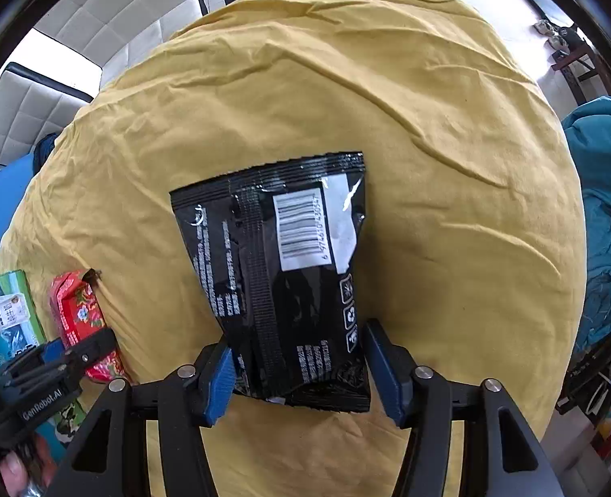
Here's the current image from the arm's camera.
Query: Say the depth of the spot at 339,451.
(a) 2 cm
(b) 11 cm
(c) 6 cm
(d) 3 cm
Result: (b)
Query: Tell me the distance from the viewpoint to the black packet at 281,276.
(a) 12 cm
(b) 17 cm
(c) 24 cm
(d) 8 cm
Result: (d)
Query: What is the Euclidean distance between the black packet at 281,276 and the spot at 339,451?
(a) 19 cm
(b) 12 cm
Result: (b)
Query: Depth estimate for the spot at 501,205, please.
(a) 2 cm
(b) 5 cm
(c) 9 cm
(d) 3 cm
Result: (c)
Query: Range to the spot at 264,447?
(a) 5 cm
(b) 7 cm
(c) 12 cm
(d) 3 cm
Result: (c)
